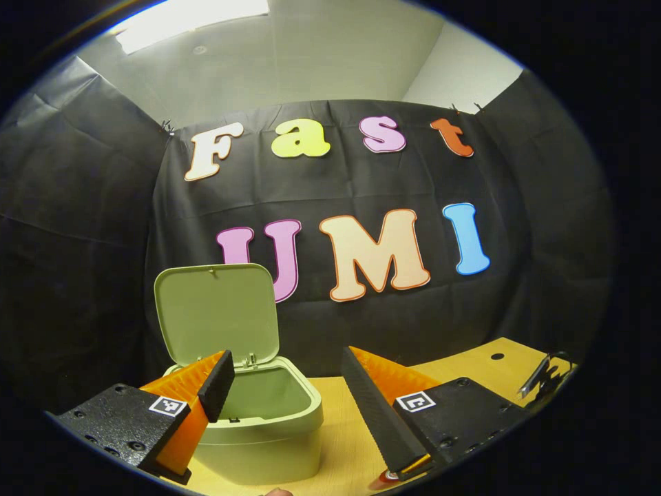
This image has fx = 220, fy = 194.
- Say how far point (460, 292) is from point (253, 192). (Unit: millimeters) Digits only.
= 830
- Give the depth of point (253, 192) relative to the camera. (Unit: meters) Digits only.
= 0.719
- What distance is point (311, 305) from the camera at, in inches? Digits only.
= 26.0
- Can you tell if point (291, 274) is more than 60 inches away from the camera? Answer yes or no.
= No
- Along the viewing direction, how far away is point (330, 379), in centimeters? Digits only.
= 61.1
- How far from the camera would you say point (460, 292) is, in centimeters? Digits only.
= 66.0
